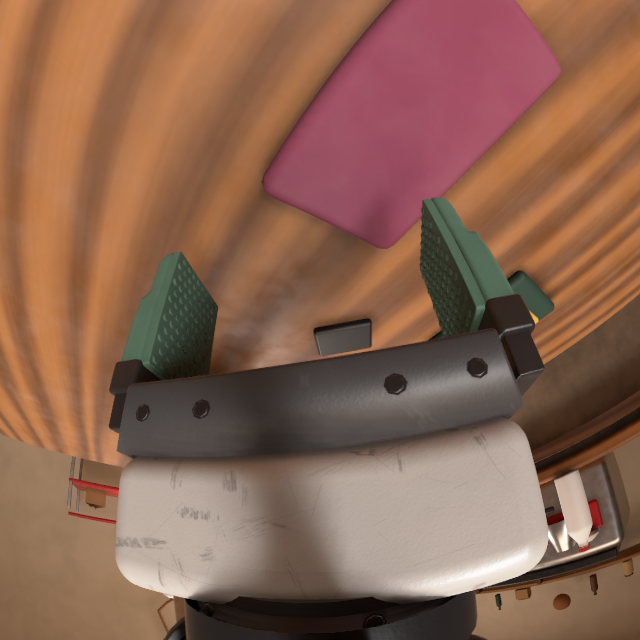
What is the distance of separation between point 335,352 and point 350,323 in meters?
0.039

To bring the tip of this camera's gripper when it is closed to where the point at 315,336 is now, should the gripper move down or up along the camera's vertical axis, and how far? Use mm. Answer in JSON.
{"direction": "down", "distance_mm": 39}

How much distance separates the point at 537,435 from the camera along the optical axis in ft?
2.912

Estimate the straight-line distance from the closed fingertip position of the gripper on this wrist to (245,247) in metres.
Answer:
0.080

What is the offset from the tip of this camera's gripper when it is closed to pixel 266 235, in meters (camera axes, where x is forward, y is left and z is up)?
(0.061, 0.027, 0.026)

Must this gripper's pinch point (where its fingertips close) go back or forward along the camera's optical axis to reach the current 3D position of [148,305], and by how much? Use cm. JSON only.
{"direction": "back", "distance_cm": 2.6}

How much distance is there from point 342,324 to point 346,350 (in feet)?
0.115

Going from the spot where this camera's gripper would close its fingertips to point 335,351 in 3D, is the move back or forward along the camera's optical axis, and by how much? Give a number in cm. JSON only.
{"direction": "forward", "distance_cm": 16.1}

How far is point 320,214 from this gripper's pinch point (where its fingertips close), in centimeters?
4.6

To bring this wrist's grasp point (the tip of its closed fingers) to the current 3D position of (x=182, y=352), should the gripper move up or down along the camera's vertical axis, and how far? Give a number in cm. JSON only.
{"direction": "down", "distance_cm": 3.7}

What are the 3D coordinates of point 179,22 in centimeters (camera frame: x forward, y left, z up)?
(8.5, 6.0, 12.7)

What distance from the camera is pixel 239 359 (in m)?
0.297

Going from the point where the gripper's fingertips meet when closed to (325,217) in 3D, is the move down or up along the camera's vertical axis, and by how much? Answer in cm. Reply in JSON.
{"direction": "up", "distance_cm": 2.9}

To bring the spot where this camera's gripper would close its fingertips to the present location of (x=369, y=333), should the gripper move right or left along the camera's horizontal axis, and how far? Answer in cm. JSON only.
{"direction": "right", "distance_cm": 4.8}

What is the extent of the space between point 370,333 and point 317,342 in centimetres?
4.6

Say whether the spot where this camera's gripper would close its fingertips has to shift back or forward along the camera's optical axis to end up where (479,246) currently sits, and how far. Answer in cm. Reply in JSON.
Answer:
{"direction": "back", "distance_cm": 4.0}

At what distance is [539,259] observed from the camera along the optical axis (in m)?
0.232

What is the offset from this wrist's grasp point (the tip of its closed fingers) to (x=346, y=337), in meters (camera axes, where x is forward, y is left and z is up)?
(0.145, -0.028, -0.040)

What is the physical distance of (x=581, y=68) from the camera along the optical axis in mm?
100

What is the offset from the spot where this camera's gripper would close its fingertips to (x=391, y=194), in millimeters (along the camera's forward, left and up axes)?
(27, -43, 40)
